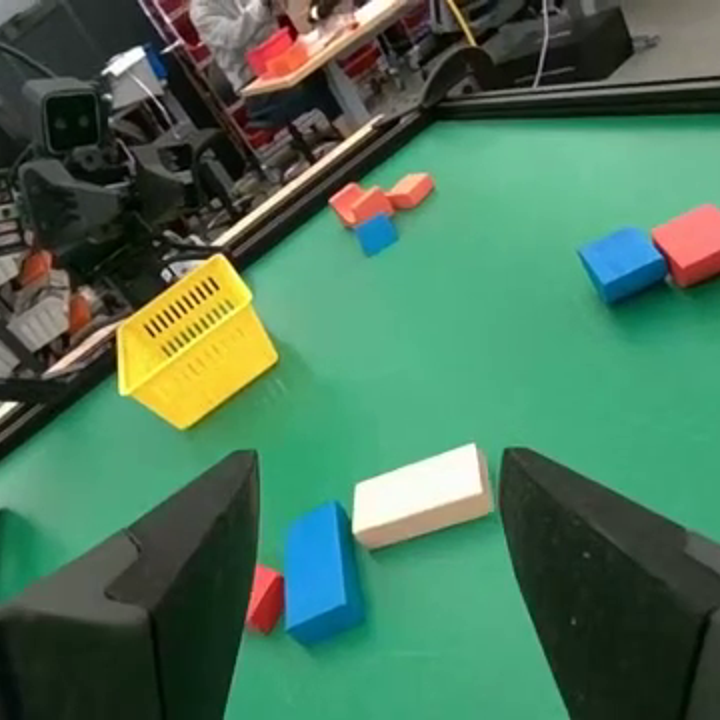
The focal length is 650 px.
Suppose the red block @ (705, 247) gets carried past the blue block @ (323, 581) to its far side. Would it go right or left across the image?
left
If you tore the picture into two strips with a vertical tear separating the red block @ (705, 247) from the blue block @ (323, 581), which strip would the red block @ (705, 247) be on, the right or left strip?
right
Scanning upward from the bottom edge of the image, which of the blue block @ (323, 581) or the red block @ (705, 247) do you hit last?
the red block
